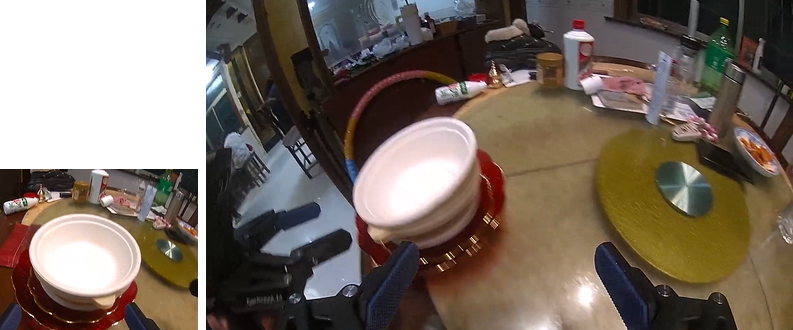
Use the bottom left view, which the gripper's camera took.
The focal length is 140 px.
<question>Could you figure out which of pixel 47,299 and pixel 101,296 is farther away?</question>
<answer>Pixel 47,299</answer>
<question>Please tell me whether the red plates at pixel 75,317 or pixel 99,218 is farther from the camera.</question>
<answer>Pixel 99,218</answer>
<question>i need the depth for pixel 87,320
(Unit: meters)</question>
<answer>0.172 metres</answer>
